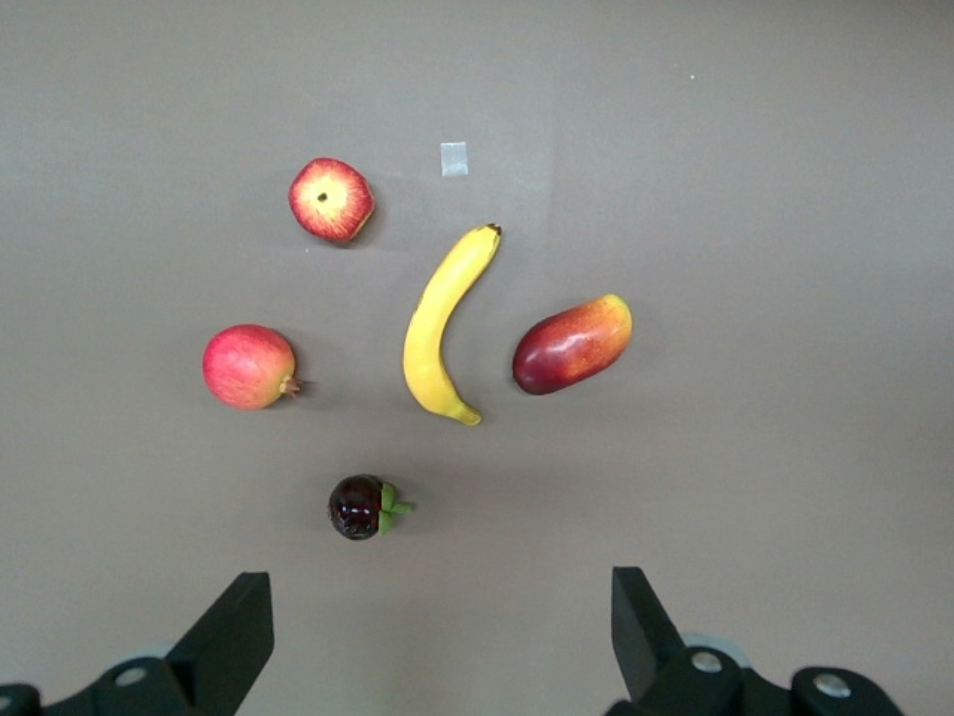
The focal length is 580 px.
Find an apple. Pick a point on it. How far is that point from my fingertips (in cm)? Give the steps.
Where the fingertips would meet: pixel (445, 583), depth ≈ 16.4 cm
Apple: pixel (330, 194), depth ≈ 47.6 cm
Ahead = object depth - fingertip depth = 47.6 - 16.4 = 31.2 cm
Right of the fingertips ≈ -11.5 cm
Down from the fingertips ≈ -20.3 cm
Distance = √(ahead² + right² + down²) = √(31.2² + (-11.5)² + (-20.3)²) = 39.0 cm
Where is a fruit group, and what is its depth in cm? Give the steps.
Pixel: (574, 343)
Opposite edges: (514, 370), (631, 321)
Size in the image = √((631 - 514)² + (370 - 321)²) = 127 px
True size ≈ 11.3 cm
Distance = focal length · true size / size in the image = 580 · 11.3 / 127 = 51.6 cm
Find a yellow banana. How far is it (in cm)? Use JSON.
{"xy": [465, 261], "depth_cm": 51.3}
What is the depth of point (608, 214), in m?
0.541
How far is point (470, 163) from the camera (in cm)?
53.3
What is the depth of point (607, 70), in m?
0.519
